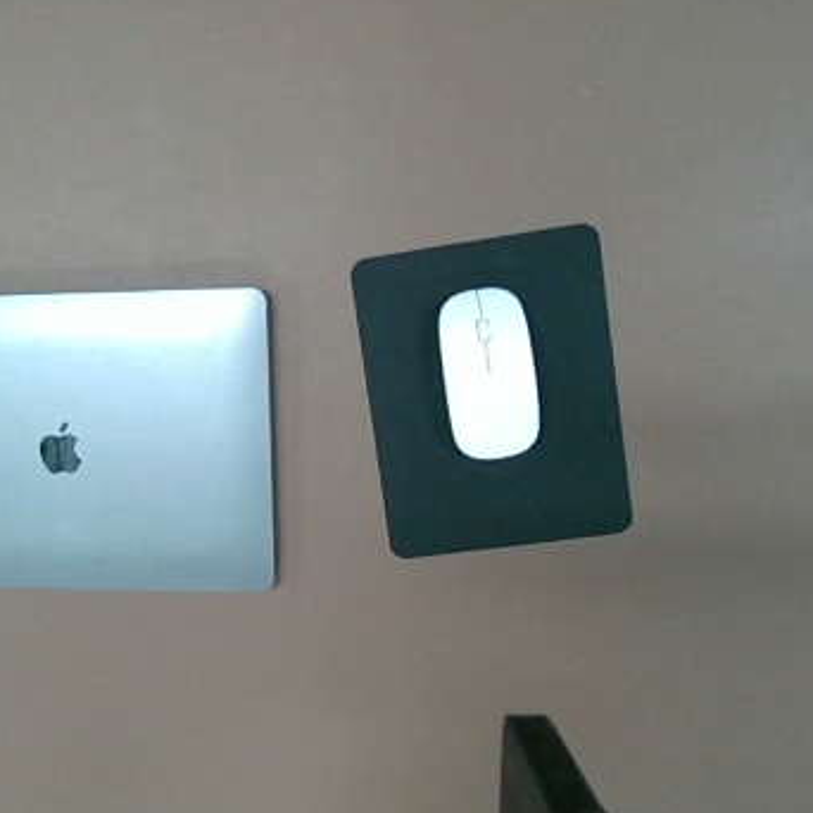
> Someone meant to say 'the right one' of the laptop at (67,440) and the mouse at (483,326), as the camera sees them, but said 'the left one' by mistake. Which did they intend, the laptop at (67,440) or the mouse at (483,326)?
the mouse
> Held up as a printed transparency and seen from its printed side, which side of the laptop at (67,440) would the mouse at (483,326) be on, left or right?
right
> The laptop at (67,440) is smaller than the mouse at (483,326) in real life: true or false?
false
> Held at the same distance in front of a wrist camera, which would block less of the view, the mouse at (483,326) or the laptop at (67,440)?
the mouse
